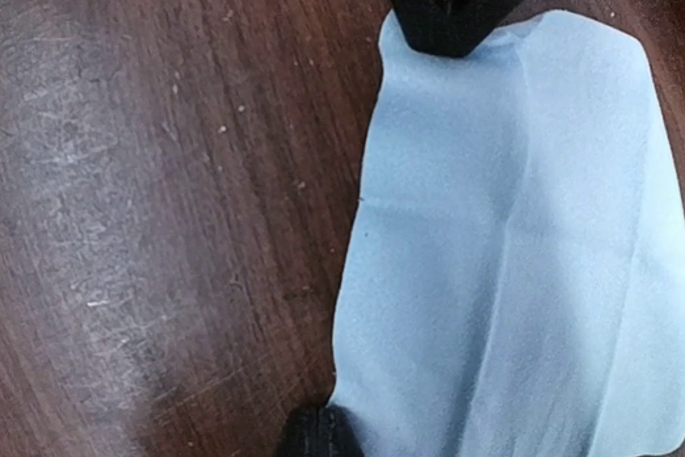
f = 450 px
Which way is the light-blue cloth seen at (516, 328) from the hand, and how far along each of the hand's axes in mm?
right 51 mm, up 13 mm, forward 17 mm
